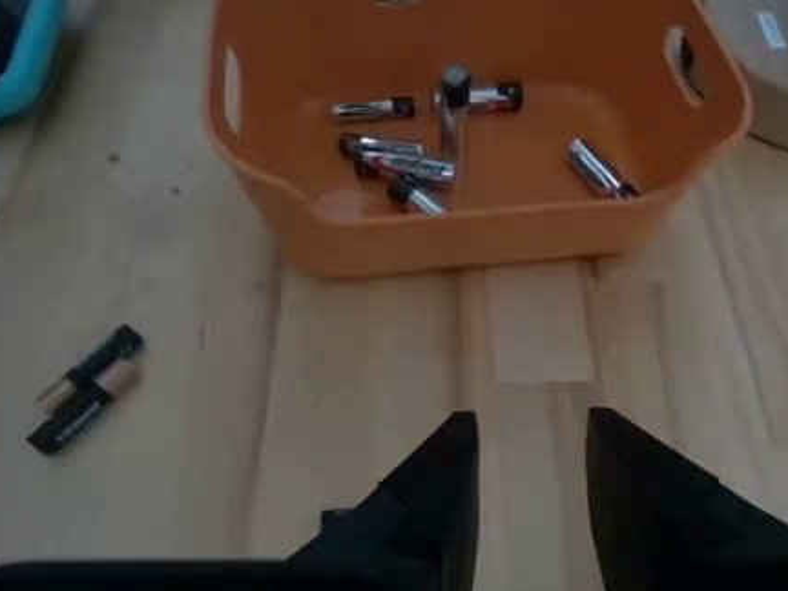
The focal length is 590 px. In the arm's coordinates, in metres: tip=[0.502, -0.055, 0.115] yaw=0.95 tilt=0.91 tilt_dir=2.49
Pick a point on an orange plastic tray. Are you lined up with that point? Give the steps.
Orange plastic tray: at (307, 55)
Spot straight below the gripper: (474, 560)
Offset right in the picture ≈ -0.085 m
Offset up in the picture ≈ 0.231 m
Picture right, in the arm's axes = (cos(yaw), sin(yaw)) = (cos(0.95), sin(0.95)) = (0.582, 0.813)
Picture up, in the arm's axes = (-sin(yaw), cos(yaw)) = (-0.813, 0.582)
Move = offset right · picture right + offset up · picture up = -0.085 · (0.582, 0.813) + 0.231 · (-0.813, 0.582) = (-0.237, 0.065) m
New position = tip + move = (0.502, -0.055) + (-0.237, 0.065) = (0.265, 0.010) m
Length of the move = √((-0.237)² + 0.065²) = 0.246 m
Lined up (within 0.02 m)? 0.246 ≥ 0.02, so no
